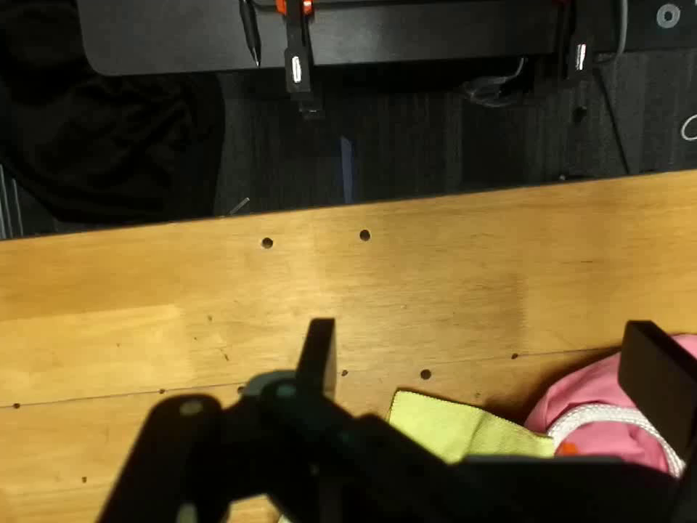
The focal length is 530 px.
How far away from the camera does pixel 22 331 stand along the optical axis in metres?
0.47

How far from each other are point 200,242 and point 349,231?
12.2 centimetres

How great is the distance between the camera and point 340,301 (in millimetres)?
448

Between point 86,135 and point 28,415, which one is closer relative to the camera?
point 28,415

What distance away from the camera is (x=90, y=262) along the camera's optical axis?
453 mm

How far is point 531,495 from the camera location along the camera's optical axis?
0.09 m

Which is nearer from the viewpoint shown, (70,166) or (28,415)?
(28,415)

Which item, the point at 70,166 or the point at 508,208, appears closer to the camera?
the point at 508,208

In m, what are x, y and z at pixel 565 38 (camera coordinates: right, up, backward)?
(0.187, 0.191, -0.448)

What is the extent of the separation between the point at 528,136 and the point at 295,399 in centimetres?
132.5

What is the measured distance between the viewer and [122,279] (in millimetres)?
455

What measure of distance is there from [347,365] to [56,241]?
0.854ft

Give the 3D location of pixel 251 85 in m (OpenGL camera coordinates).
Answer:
(-0.237, 0.434, -1.331)

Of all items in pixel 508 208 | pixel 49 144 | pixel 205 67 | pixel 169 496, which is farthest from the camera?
pixel 49 144

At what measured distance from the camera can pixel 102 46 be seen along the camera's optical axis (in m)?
0.47

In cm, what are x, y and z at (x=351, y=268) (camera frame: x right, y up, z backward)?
(0.3, -0.6, -44.2)

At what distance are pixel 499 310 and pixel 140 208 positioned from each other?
1.10 m

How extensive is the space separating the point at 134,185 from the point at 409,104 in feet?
2.27

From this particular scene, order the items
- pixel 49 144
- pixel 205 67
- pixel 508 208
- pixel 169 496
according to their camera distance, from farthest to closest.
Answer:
1. pixel 49 144
2. pixel 205 67
3. pixel 508 208
4. pixel 169 496

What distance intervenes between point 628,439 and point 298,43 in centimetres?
42.6

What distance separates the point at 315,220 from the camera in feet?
1.43

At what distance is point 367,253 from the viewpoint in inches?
17.26

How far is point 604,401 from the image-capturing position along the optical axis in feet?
1.37
